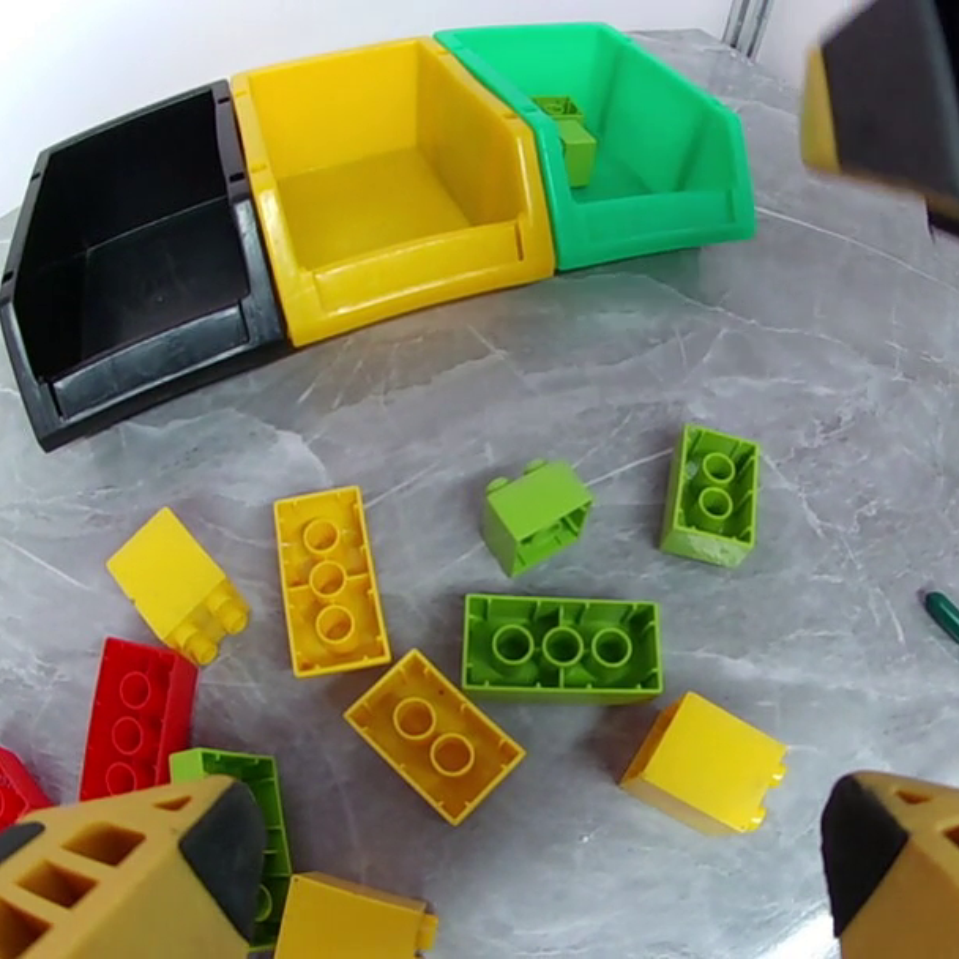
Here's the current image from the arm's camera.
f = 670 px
Query: Reading the photo as a north-up map, which of the yellow block @ 185,597 or the yellow brick @ 335,917 would you reach first when walking in from its southern edge?
Result: the yellow brick
Query: If the image were spun a whole turn in its own plane, would the yellow block @ 185,597 lie to the left or right of the yellow brick @ 335,917?
Result: left
Query: If detections are sorted by top-left-origin y in ascending order, which comes first, the long green brick @ 532,647 or the yellow brick @ 335,917?
Result: the long green brick
Query: Asked to hand over the right-hand one of the two as seen in the picture, which would you give, the yellow brick @ 335,917 or the long green brick @ 532,647?
Result: the long green brick
Query: If the arms must not cross, with one working from the image's left and the other from its right, which object goes to the left arm, the long green brick @ 532,647 or the yellow block @ 185,597?
Result: the yellow block
Query: At the same range, which of the long green brick @ 532,647 or the yellow bin @ 396,182 would return fewer points to a depth camera?
Result: the long green brick
